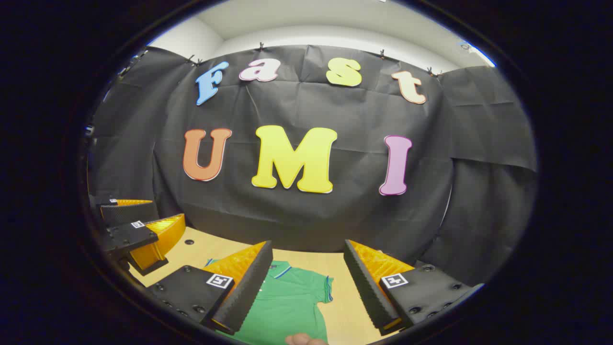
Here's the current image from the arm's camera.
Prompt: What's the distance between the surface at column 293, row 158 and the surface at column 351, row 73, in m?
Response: approx 0.650 metres

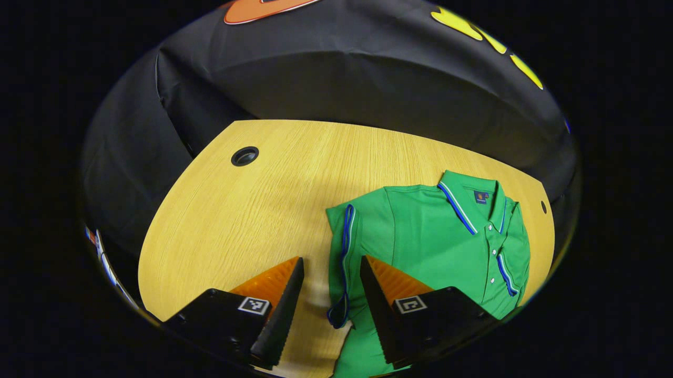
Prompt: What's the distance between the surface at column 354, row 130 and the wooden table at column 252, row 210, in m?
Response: approx 0.241 metres

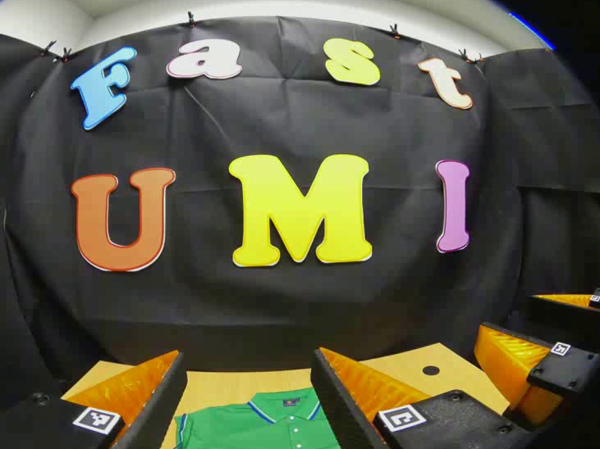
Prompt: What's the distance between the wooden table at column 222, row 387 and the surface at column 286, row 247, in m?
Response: approx 0.422 metres

